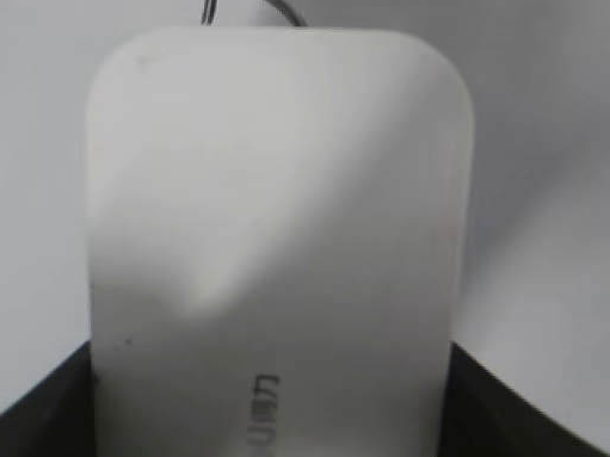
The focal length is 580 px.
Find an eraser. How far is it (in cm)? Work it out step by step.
Location: (278, 286)
Opposite edges: (91, 293), (455, 293)
Apparent size = 455 - 91 = 364 px
Real size ~ 5.9 cm
Distance from the camera = focal length * real size / apparent size = 580 * 5.9 / 364 = 9.4 cm
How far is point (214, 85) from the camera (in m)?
0.088
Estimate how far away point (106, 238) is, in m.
0.094
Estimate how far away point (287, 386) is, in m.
0.096
